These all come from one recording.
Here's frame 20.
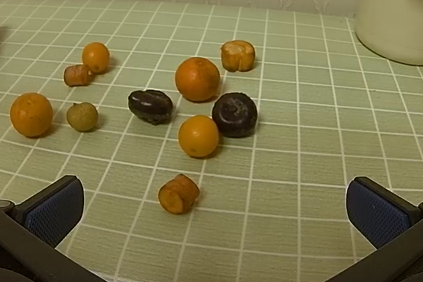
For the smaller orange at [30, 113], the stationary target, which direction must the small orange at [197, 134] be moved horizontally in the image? left
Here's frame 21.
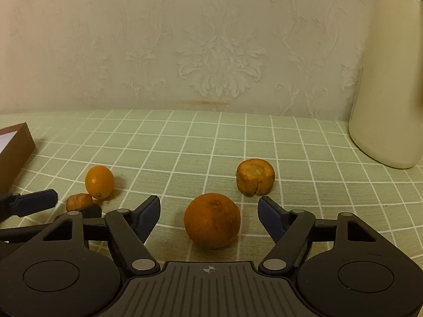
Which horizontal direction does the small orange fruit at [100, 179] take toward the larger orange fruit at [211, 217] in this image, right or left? right
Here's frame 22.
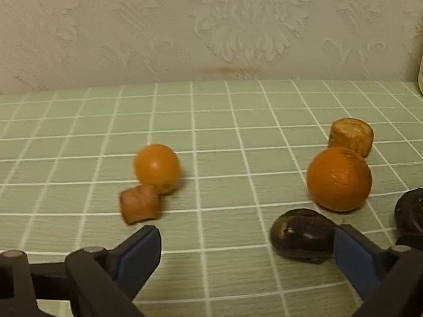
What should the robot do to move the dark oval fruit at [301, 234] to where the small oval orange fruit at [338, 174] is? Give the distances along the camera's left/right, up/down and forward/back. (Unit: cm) right 2.7, up 2.8, forward 3.8
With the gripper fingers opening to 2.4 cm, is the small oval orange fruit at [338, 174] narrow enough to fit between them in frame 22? no
